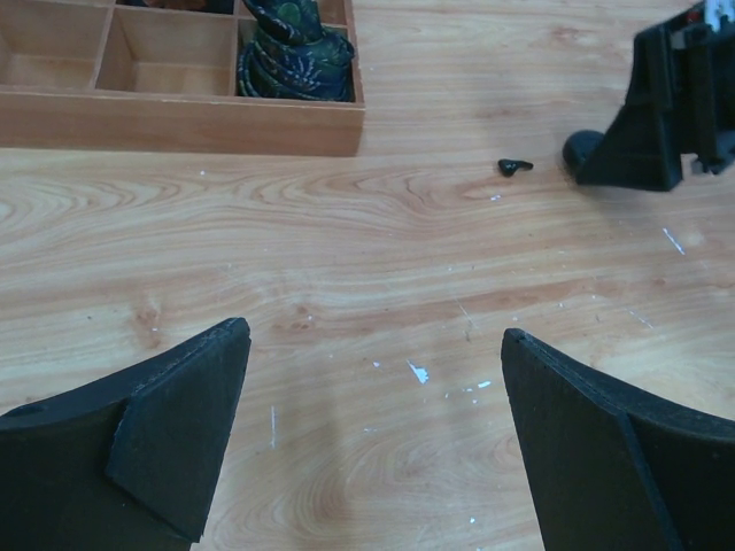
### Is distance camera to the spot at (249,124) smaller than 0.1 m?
no

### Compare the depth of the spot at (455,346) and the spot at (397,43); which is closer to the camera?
spot at (455,346)

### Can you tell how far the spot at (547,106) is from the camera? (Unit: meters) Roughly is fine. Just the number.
0.42

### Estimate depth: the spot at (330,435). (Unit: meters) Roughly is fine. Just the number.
0.26

